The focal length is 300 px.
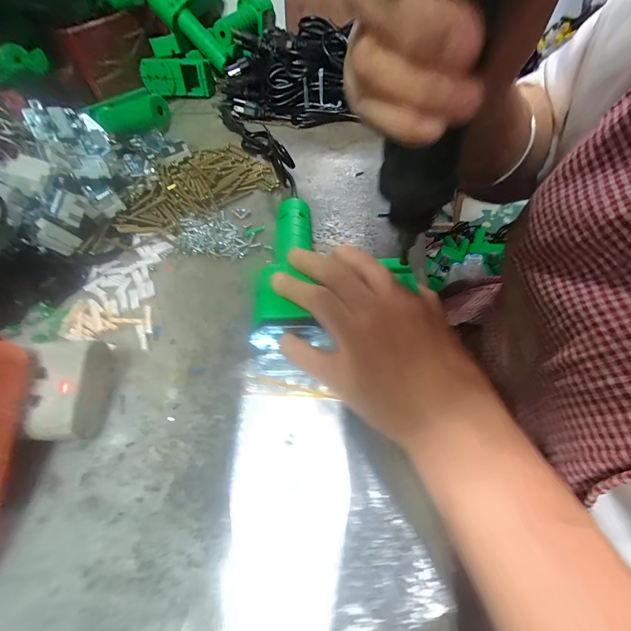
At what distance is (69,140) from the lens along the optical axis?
1.038ft

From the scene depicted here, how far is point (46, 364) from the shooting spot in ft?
0.617

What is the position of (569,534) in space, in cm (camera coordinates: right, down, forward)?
(10.2, 8.8, 11.8)

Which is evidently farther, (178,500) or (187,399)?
(187,399)

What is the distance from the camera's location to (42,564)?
0.518ft

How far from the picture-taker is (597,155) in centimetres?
16.6

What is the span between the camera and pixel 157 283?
0.917 feet

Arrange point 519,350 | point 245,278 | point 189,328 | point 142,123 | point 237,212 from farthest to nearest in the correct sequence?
point 142,123, point 237,212, point 245,278, point 189,328, point 519,350

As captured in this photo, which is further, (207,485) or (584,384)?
(207,485)

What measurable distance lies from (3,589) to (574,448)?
11.71 inches

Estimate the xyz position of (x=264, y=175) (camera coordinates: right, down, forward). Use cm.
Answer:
(-6.5, -18.1, 38.0)

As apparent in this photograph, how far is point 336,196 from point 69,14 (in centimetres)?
49.9

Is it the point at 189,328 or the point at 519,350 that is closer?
the point at 519,350

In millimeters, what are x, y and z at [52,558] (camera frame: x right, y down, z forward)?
(-142, 131, 160)

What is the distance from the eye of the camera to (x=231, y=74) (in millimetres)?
509

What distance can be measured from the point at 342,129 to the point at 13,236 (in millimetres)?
429

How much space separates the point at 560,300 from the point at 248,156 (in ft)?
1.326

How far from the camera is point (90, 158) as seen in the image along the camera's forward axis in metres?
0.310

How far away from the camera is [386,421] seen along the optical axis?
15.8cm

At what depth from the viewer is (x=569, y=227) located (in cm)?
16.5

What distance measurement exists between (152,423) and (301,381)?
11.1cm

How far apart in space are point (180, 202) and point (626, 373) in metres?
0.391

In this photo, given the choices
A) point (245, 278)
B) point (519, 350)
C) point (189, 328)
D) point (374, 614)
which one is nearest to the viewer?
point (374, 614)
